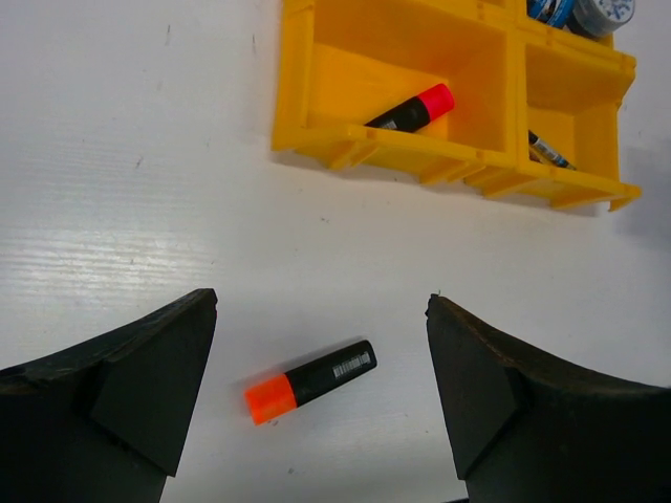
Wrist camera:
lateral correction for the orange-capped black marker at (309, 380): left
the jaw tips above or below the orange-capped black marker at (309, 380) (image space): above
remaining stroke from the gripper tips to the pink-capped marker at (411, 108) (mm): 240
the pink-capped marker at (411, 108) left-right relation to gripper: right
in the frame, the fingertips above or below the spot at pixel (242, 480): above
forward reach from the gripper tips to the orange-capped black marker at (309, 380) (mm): 40
